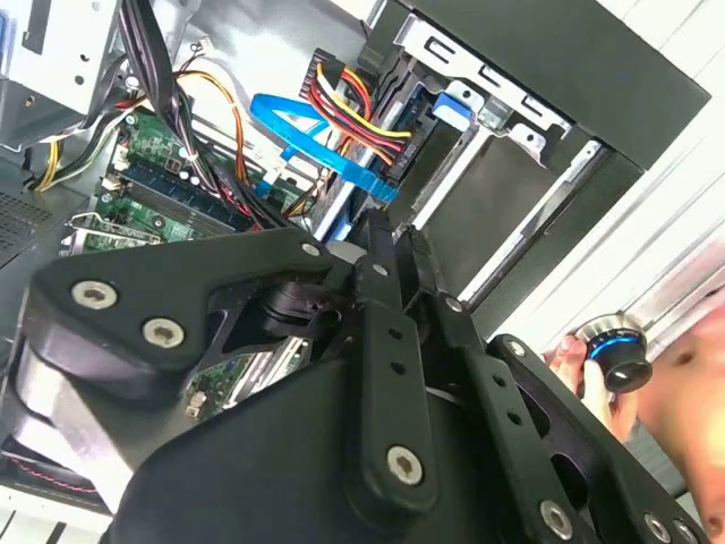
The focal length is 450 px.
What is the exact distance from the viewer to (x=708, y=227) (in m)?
0.403

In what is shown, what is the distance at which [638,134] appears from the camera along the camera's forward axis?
0.601 ft

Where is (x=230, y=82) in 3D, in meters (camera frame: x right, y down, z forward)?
(-0.096, -0.140, 0.332)

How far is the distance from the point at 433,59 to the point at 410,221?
0.078 meters

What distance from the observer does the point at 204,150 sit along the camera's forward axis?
289 mm

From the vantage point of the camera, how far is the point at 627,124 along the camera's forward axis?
7.13 inches

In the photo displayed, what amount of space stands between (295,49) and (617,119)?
0.229 m

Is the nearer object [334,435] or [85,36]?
[334,435]

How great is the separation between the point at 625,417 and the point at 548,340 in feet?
0.373

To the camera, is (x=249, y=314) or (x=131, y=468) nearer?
(x=131, y=468)

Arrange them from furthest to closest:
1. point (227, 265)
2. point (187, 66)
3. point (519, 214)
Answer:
point (187, 66), point (519, 214), point (227, 265)

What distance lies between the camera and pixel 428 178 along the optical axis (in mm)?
215

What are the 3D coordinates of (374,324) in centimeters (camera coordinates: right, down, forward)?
(0.3, 1.1, 9.0)

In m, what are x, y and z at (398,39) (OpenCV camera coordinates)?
(0.014, -0.087, 0.169)

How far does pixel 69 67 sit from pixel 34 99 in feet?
0.160

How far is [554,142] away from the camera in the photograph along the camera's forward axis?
193 millimetres

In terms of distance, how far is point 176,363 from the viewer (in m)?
0.065

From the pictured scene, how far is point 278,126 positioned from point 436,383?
143mm

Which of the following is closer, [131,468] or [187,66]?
[131,468]

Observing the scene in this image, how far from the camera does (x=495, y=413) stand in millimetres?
81

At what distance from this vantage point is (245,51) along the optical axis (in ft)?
1.055

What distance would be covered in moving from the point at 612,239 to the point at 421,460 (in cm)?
41.3

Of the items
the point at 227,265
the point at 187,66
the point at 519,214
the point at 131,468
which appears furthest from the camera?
the point at 187,66
